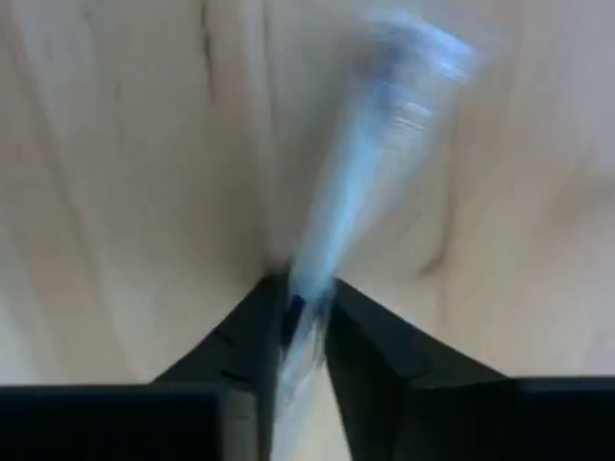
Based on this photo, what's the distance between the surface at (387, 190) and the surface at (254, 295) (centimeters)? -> Approximately 3.7 cm
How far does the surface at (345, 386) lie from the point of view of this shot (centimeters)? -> Approximately 9.0 cm
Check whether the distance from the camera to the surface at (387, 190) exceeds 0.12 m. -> No
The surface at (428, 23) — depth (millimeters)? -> Approximately 81 mm
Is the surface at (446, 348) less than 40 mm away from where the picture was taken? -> No
